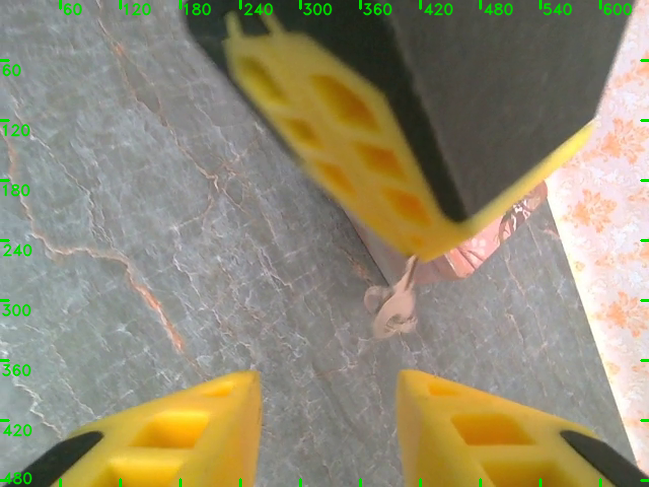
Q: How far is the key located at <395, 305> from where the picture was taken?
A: Somewhere near 0.378 meters.
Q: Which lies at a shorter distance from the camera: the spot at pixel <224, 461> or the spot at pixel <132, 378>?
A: The spot at pixel <224, 461>, by the look of it.
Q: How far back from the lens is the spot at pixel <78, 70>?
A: Roughly 0.291 meters from the viewpoint.
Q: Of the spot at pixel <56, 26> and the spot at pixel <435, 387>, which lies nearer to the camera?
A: The spot at pixel <435, 387> is nearer the lens.
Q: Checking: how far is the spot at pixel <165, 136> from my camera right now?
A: 0.310 meters from the camera.
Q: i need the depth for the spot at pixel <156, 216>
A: Estimated at 0.292 meters.
